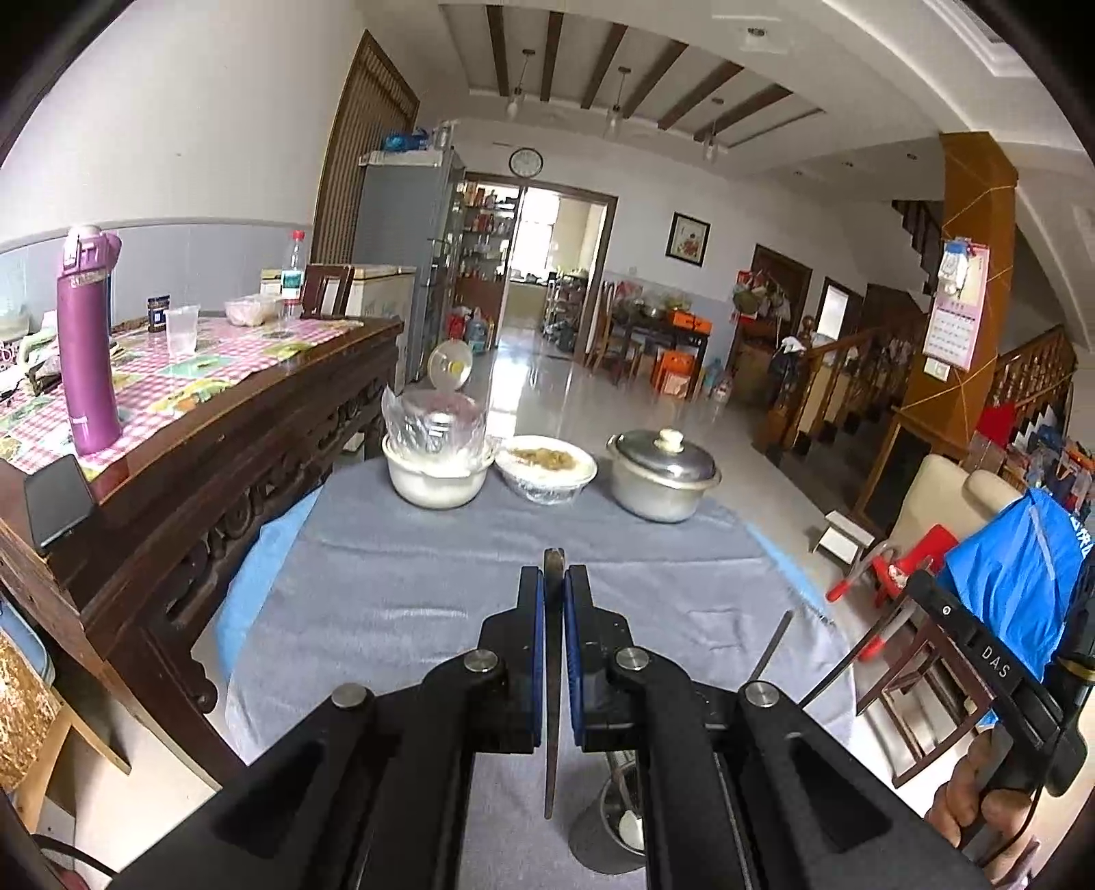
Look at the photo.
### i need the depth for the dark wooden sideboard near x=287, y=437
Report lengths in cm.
Around 53.0 cm

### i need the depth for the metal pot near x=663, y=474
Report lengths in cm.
Around 68.7 cm

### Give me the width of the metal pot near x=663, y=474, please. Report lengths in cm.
Around 20.3 cm

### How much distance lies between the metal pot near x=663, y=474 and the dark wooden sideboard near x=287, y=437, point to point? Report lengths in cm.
Around 59.9 cm

